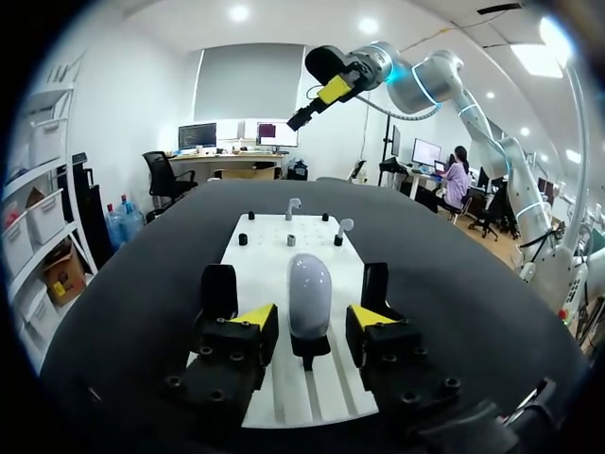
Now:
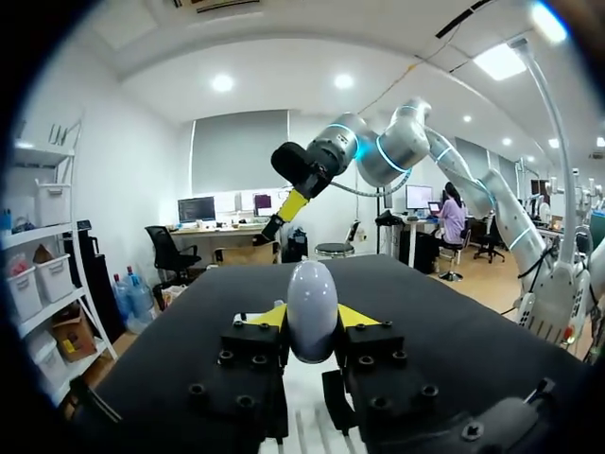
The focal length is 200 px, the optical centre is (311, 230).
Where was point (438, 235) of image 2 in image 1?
[439, 194]
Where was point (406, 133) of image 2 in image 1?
[444, 68]
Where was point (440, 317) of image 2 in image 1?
[456, 250]
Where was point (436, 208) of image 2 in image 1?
[441, 168]
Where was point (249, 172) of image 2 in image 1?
[256, 101]
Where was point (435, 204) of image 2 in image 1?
[441, 164]
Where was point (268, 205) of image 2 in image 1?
[273, 135]
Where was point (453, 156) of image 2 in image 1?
[477, 113]
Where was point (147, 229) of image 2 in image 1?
[145, 156]
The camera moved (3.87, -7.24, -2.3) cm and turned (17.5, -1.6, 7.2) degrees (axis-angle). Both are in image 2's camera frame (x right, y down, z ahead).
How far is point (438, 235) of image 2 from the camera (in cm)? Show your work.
In image 1: (439, 194)
Lens distortion: too large to triangulate
Depth by eye ≈ 213.4 cm
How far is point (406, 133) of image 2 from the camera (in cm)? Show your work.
In image 1: (444, 68)
Lens distortion: too large to triangulate
Depth by eye ≈ 32.8 cm
